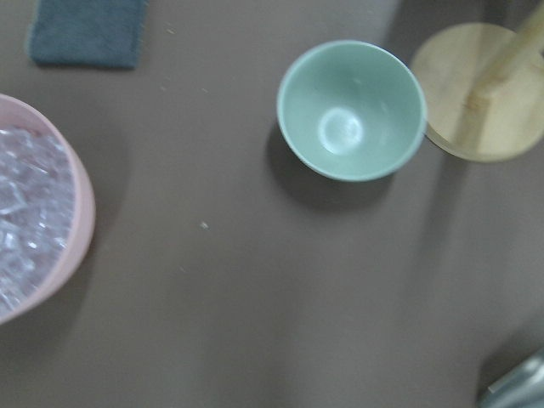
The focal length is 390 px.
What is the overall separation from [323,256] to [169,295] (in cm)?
15.8

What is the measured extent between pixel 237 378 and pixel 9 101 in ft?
1.046

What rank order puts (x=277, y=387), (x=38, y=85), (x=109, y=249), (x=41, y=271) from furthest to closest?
(x=38, y=85) > (x=109, y=249) > (x=277, y=387) > (x=41, y=271)

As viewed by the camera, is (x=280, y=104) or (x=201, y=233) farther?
(x=201, y=233)

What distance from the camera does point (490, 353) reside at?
1.213 ft

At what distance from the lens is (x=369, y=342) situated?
0.377m

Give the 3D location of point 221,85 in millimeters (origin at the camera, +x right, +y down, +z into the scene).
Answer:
(-57, -129, 430)

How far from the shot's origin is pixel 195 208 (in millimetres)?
407

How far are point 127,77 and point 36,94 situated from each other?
0.104 meters

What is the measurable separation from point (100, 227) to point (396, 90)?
32.9 cm

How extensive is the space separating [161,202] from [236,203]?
79mm

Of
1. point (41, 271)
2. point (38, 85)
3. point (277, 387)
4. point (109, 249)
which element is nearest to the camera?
point (41, 271)

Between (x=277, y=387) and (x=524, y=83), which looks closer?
(x=277, y=387)

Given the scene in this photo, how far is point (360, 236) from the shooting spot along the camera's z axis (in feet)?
1.297

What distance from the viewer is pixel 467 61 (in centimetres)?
41.9

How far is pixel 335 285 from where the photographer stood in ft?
1.272

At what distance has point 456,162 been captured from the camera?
406 millimetres

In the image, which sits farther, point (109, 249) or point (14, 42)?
point (14, 42)

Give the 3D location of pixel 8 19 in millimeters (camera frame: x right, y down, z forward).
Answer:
(-309, -213, 455)

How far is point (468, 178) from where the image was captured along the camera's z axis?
0.402 metres

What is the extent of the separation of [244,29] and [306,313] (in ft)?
1.033

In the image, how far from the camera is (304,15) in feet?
1.447

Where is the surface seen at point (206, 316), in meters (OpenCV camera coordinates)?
(-0.065, 0.112, 0.387)
